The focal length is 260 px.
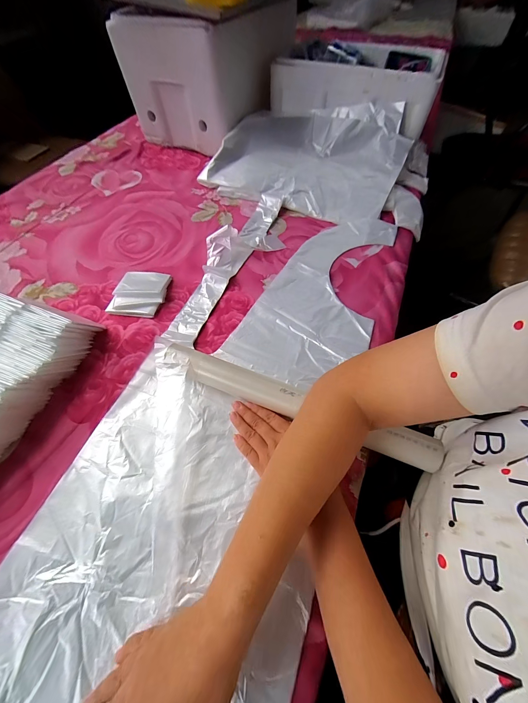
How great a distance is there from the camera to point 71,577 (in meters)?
0.267

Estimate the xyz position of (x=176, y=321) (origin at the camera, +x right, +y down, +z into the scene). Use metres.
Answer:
(-0.143, -0.050, 0.432)

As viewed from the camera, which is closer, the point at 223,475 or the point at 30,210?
the point at 223,475

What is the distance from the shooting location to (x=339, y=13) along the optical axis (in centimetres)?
144.2

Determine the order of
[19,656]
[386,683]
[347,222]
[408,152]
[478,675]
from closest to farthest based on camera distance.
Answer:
[478,675] → [386,683] → [19,656] → [347,222] → [408,152]

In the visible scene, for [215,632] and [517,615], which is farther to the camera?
[215,632]

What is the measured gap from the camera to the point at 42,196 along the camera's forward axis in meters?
0.612

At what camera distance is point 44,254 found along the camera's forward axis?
51.9 centimetres

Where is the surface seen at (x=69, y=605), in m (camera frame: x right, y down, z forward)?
(-0.189, 0.247, 0.256)

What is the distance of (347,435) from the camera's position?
224mm

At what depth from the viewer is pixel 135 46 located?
0.550 meters

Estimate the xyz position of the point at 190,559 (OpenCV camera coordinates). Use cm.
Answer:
(-7.6, 21.7, 27.4)

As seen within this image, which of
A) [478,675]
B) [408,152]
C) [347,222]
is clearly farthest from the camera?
[408,152]

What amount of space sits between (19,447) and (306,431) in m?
0.365

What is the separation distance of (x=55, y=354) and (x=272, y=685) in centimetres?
42.4

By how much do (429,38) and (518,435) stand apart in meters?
2.111

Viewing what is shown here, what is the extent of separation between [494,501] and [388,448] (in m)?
0.126

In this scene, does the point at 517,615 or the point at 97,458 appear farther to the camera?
the point at 97,458

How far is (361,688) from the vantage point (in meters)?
0.182

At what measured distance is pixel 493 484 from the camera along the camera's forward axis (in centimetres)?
18.1

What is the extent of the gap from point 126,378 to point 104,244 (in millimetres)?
316

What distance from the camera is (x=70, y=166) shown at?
67.8 cm

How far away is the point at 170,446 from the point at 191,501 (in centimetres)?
6.6
